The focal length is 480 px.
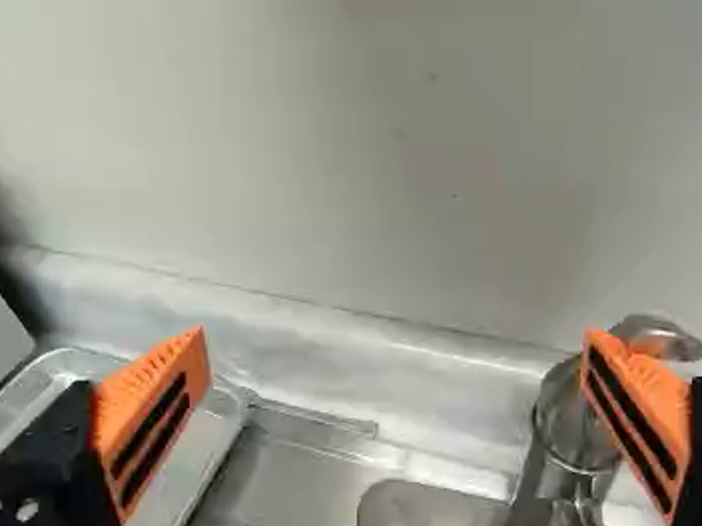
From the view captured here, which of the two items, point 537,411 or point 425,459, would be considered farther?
point 425,459

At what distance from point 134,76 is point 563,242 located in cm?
29.3

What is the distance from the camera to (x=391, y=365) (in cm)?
36.9

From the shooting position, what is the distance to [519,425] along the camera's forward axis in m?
0.352

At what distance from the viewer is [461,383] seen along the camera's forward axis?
353 mm

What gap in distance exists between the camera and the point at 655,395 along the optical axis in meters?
0.128

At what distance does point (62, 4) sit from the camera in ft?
0.965

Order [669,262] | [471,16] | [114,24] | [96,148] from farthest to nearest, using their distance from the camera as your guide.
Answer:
1. [96,148]
2. [114,24]
3. [669,262]
4. [471,16]

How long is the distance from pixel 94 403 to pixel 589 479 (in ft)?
0.683

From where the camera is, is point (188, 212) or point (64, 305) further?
point (64, 305)

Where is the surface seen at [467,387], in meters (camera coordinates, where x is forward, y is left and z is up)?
(0.353, -0.088, -0.093)

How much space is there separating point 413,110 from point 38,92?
277 millimetres

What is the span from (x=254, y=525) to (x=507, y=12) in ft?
1.218

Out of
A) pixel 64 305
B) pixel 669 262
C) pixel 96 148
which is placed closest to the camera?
pixel 669 262

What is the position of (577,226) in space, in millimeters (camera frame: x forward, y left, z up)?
(267, -134, 21)

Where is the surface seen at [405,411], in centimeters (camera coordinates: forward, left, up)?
(39.0, -4.6, -12.1)

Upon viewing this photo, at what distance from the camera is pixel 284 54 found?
0.865 feet

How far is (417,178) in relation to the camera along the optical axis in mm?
284

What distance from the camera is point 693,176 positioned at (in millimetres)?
226

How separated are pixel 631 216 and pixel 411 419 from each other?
0.769ft

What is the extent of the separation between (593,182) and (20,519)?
0.265 meters

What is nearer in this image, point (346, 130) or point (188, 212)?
point (346, 130)

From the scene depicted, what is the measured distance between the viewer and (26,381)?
1.510 ft
